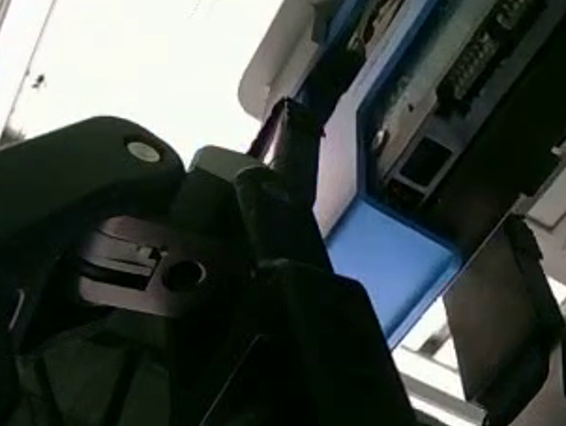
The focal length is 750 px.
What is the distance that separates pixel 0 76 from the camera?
0.28 meters

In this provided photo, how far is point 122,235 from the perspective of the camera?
99 mm

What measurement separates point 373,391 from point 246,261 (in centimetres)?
3.1

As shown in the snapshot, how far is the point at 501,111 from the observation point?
4.50 inches

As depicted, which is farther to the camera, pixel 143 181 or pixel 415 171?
pixel 415 171

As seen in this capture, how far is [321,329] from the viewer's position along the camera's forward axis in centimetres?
8.4

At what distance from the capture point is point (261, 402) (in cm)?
8.3

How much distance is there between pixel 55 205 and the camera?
0.09 meters

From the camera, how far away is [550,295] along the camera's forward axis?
0.13 meters

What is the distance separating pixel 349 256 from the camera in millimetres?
125

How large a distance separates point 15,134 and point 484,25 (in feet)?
0.75

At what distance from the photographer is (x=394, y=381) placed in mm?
81

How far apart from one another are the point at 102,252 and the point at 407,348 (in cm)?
25.6

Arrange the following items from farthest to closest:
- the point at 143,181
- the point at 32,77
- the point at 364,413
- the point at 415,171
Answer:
the point at 32,77, the point at 415,171, the point at 143,181, the point at 364,413

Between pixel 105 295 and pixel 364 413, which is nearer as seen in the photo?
pixel 364 413

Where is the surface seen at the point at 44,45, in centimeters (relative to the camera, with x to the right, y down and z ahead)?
(-8.5, -6.0, 27.7)

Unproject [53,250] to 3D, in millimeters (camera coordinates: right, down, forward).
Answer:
(-26, 4, 88)

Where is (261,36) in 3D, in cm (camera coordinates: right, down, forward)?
(-0.7, -6.2, 26.9)

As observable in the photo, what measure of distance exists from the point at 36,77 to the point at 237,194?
0.20 m

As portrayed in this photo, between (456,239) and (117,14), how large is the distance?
18.4 cm

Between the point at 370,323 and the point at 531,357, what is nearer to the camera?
the point at 370,323

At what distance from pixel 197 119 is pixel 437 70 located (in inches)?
6.94

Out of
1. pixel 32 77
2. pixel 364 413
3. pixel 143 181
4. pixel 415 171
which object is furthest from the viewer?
pixel 32 77
